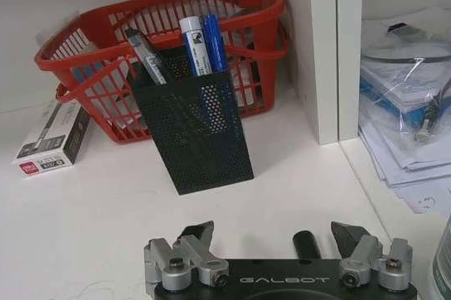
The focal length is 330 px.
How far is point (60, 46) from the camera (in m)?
0.353
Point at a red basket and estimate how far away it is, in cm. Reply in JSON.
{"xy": [90, 56], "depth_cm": 28.7}
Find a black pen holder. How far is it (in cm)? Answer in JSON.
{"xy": [190, 113], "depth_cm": 24.8}
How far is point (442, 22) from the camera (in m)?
0.425
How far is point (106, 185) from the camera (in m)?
0.328
